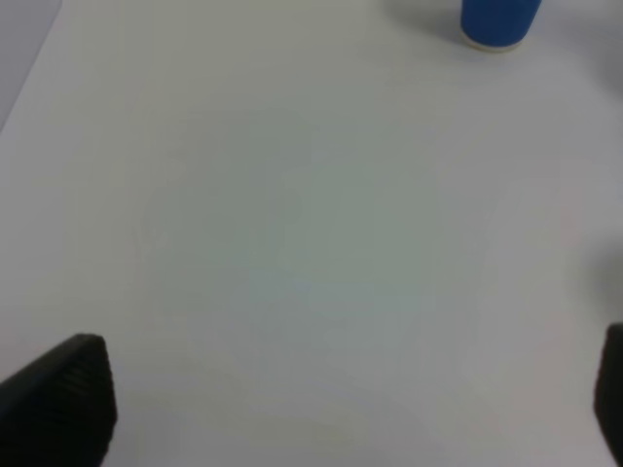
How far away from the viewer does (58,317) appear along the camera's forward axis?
1.104 feet

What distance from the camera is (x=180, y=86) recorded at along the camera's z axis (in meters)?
0.453

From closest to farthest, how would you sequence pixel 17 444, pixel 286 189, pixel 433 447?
pixel 17 444 → pixel 433 447 → pixel 286 189

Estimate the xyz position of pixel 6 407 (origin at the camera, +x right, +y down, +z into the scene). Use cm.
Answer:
(-4.6, 2.5, 8.8)

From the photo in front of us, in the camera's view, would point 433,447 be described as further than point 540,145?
No

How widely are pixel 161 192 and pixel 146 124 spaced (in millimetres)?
67

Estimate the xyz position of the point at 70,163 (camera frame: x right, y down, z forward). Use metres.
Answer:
(-0.169, -0.050, 0.409)

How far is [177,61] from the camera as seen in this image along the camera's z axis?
0.469 m

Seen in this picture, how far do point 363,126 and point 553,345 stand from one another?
0.642ft

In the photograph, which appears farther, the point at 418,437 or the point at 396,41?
the point at 396,41

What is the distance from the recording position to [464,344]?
32.6 cm

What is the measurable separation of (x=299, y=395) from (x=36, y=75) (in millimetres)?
333

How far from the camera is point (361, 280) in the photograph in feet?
1.152

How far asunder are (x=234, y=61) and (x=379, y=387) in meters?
0.285

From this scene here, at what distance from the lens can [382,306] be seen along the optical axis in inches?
13.38

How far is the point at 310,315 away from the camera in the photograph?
1.104 ft

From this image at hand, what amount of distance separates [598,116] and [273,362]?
0.292 metres

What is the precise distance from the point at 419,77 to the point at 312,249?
17.6cm

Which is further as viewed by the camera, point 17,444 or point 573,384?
point 573,384

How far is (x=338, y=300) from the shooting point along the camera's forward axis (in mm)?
343

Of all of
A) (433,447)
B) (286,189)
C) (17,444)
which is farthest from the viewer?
(286,189)

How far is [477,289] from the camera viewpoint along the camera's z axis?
0.347m

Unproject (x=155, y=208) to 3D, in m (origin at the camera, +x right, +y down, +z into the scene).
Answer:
(-0.105, -0.019, 0.385)
